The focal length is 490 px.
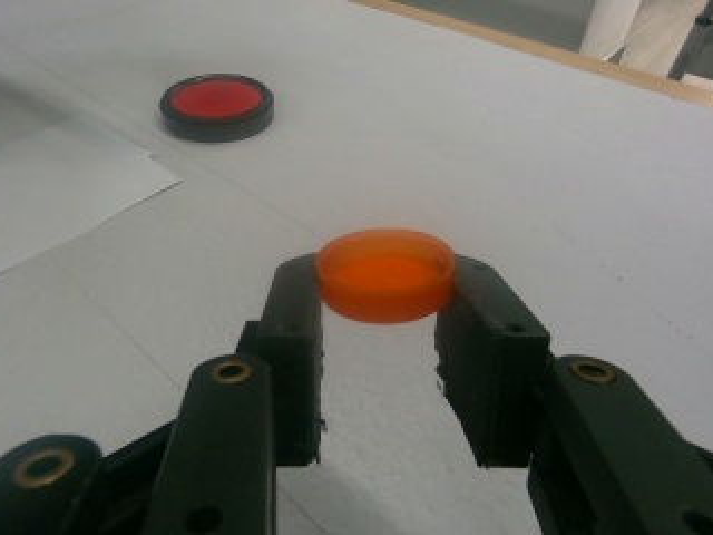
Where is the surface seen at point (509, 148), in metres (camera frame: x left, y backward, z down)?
(-0.091, -0.294, -0.072)

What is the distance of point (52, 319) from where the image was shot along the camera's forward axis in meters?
0.180

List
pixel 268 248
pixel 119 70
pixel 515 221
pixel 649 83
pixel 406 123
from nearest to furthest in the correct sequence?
pixel 268 248 → pixel 515 221 → pixel 406 123 → pixel 119 70 → pixel 649 83

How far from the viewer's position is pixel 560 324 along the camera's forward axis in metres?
0.195

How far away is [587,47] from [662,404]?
5.406 feet

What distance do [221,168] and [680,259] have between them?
0.231 m

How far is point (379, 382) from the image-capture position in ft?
0.558

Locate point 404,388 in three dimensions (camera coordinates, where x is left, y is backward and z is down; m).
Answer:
(-0.016, -0.169, 0.042)

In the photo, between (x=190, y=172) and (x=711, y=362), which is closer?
(x=711, y=362)

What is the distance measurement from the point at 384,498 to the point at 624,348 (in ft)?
0.364

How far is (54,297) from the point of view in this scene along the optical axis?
188 millimetres

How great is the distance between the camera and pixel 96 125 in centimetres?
28.6

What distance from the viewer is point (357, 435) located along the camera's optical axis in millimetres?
156

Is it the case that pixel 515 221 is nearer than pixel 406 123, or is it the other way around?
pixel 515 221

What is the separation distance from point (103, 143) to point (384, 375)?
21.4 centimetres

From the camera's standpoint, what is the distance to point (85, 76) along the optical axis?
1.091 ft

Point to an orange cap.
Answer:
[384, 273]

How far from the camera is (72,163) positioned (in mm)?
256
